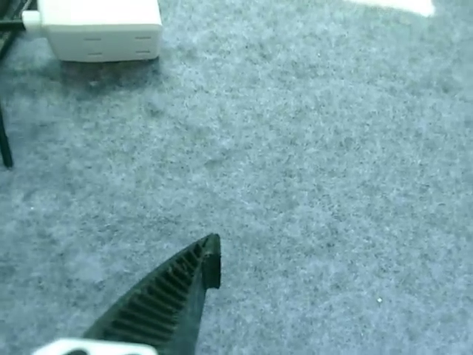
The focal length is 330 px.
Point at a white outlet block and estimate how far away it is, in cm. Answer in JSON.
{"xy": [100, 29], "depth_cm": 14.9}
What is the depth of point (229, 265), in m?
0.150
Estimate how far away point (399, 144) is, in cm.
18.2
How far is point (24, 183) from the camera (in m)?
0.146
